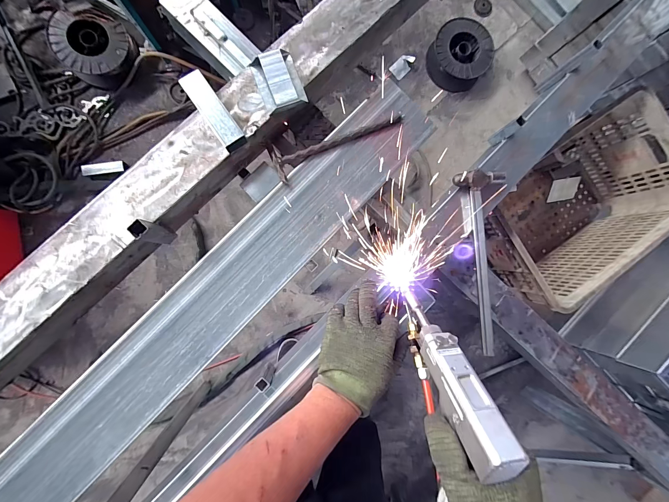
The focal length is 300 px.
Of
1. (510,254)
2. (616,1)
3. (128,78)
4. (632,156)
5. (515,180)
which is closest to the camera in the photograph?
(515,180)

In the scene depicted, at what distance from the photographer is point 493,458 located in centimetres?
24.0

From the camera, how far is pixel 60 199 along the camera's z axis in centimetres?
113.3

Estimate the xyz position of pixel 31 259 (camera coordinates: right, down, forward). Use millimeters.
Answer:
(-499, 13, 489)

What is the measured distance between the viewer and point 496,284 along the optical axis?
0.680 meters

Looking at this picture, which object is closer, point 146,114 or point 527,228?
point 527,228

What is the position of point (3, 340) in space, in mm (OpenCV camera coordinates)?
(-537, 146, 480)

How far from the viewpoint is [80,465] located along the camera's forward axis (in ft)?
1.714

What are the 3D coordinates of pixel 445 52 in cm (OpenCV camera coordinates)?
(45.3, -80.8, 120.7)

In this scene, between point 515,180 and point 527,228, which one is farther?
point 527,228

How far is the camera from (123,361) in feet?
1.760

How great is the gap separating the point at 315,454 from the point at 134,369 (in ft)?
1.323

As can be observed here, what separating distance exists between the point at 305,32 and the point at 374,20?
0.133 metres

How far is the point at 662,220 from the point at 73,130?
1923mm

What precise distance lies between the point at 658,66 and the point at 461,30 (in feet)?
2.176

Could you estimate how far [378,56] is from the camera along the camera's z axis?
1.272m

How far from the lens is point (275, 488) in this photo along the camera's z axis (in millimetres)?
274

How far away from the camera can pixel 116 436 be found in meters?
0.528

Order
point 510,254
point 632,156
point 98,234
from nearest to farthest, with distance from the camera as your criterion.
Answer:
1. point 98,234
2. point 510,254
3. point 632,156

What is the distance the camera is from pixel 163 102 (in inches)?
46.45

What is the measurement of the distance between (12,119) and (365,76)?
136.9 cm

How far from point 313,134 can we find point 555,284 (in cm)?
74.7

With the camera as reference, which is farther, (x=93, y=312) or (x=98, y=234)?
(x=93, y=312)
